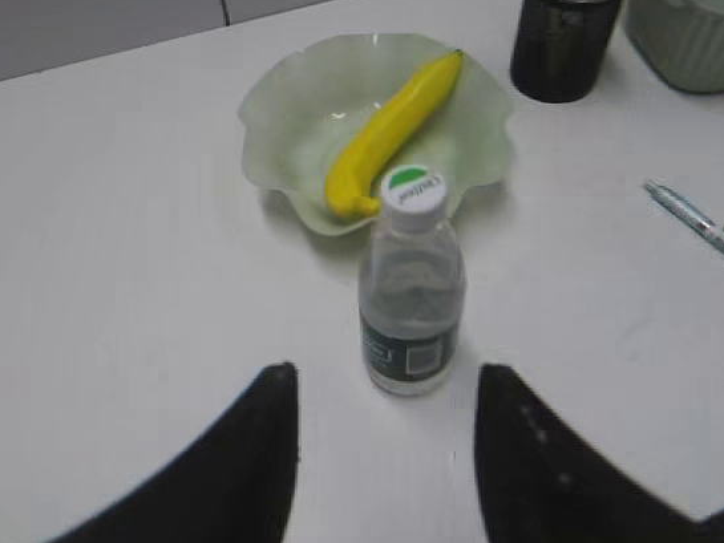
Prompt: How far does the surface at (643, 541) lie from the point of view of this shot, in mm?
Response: 68 mm

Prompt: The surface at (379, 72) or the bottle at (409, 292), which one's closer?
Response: the bottle at (409, 292)

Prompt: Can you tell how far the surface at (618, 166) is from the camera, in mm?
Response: 516 mm

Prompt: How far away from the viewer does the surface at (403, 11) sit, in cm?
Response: 64.1 cm

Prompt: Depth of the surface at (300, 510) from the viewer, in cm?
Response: 38.0 cm

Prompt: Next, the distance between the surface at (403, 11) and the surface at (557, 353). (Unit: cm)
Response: 38.8 cm

